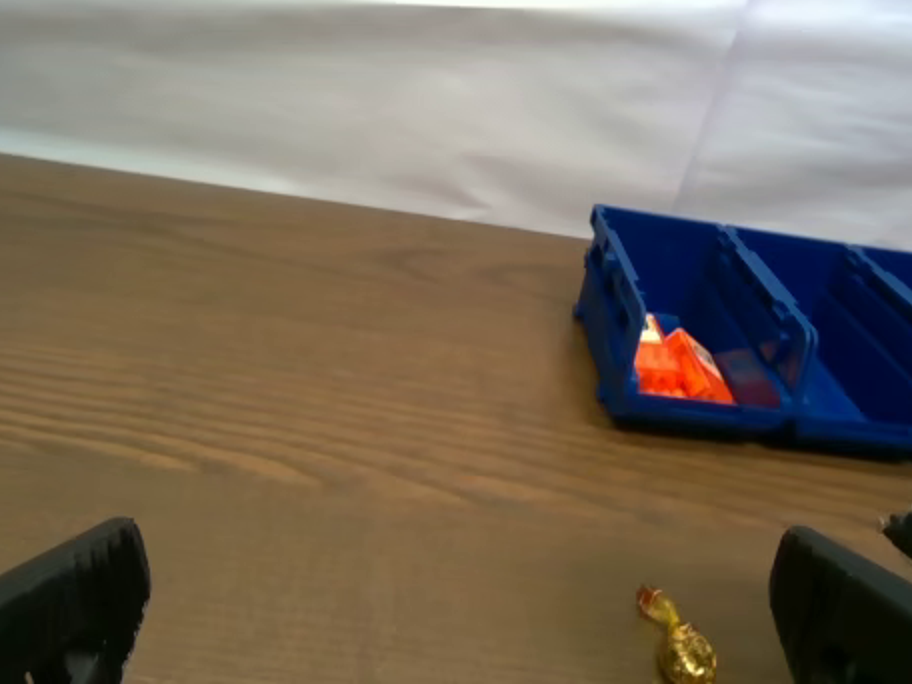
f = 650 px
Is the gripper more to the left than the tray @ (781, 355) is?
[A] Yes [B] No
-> A
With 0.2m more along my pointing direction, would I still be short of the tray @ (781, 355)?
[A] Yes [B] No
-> A
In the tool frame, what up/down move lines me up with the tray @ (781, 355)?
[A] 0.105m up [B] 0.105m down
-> B
